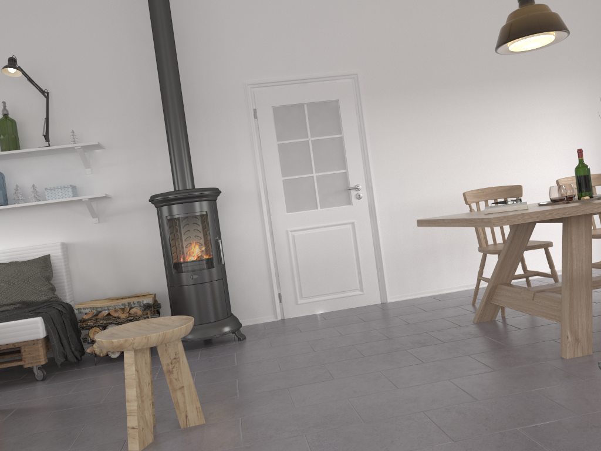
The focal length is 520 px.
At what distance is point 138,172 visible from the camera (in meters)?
4.37

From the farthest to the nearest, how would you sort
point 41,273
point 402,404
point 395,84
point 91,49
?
1. point 395,84
2. point 91,49
3. point 41,273
4. point 402,404

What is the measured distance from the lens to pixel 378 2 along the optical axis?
15.3 feet

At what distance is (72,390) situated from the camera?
126 inches

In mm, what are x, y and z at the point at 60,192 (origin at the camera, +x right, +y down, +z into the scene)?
(-1895, -261, 4103)

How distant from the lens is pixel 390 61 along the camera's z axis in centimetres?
468

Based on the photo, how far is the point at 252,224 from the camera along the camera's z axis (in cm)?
450

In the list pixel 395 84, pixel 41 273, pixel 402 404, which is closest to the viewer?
pixel 402 404

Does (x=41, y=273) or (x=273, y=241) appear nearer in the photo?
(x=41, y=273)

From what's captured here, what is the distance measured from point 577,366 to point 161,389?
2185mm

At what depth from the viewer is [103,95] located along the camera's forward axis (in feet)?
14.2

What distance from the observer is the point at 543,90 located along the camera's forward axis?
4889 millimetres

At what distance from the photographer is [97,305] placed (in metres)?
3.79

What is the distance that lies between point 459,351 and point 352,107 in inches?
97.7

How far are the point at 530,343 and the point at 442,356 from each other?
507mm

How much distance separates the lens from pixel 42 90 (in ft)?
13.6

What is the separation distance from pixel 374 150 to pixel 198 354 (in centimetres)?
232

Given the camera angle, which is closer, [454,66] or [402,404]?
[402,404]

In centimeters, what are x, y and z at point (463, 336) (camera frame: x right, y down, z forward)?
(101, 69, 323)

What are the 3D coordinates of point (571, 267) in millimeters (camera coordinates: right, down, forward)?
(1432, 221, 2745)

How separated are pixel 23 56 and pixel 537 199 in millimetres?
4670

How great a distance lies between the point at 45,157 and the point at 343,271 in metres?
2.67

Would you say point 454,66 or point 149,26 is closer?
point 149,26
